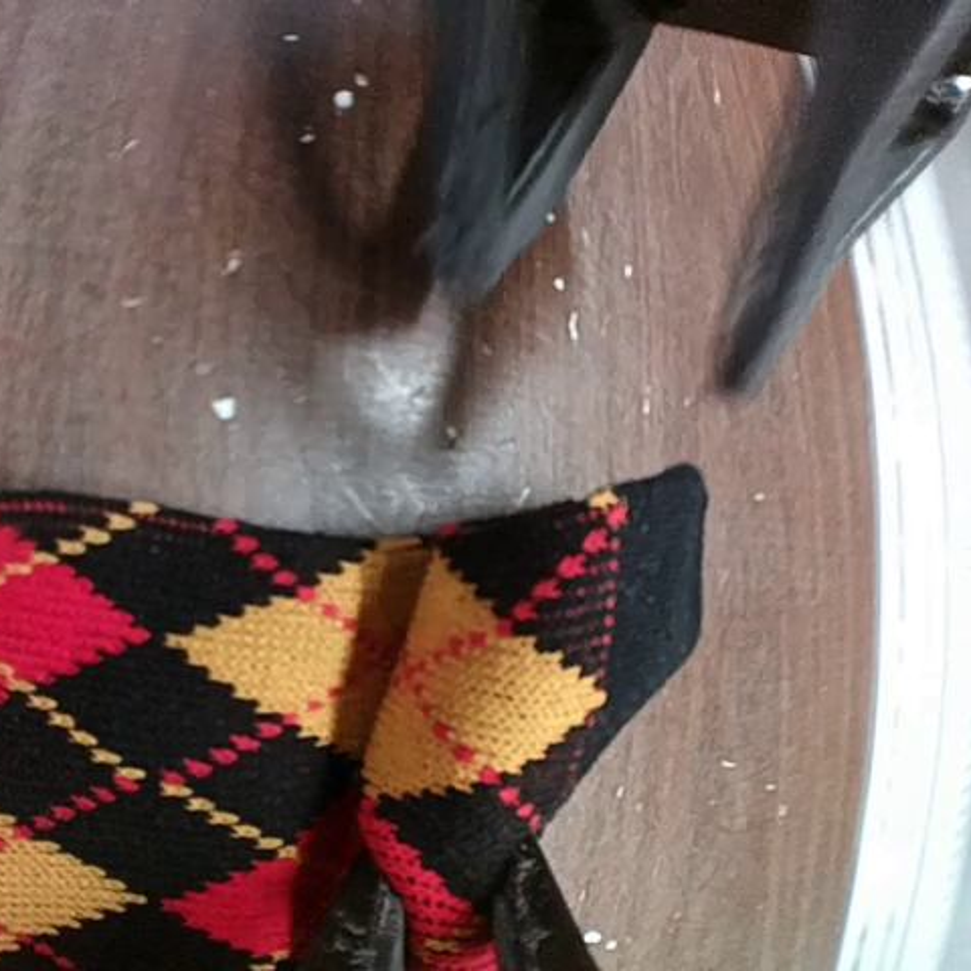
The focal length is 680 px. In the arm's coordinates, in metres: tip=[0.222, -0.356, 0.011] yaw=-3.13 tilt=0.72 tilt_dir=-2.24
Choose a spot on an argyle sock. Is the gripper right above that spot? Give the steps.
Argyle sock: at (79, 727)
Where the gripper would land: (416, 837)
Offset right in the image: about -0.051 m
Offset up in the image: about 0.024 m
Image right, in the arm's axes = (cos(yaw), sin(yaw)) = (cos(-3.13), sin(-3.13)) = (-1.000, -0.012)
Image up, in the arm's axes = (-sin(yaw), cos(yaw)) = (0.012, -1.000)
Move = offset right * image right + offset up * image up = -0.051 * (-1.000, -0.012) + 0.024 * (0.012, -1.000) = (0.051, -0.023) m
Goal = tip + move = (0.222, -0.356) + (0.051, -0.023) = (0.273, -0.379) m
Length of the move = sqrt(0.051^2 + (-0.023)^2) = 0.056 m
Lined up (within 0.02 m)? 0.056 >= 0.02, so no
